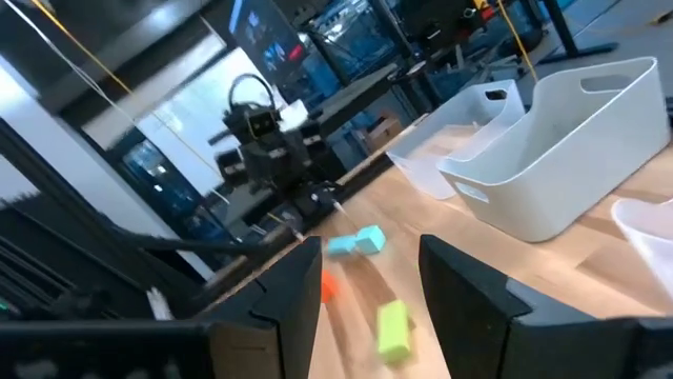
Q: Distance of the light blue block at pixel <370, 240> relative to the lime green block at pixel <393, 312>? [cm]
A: roughly 15.8 centimetres
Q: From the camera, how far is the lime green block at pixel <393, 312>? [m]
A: roughly 0.360 metres
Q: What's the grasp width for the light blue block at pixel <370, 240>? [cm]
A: roughly 4.5 centimetres
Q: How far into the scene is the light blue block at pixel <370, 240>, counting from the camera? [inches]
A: roughly 20.0 inches
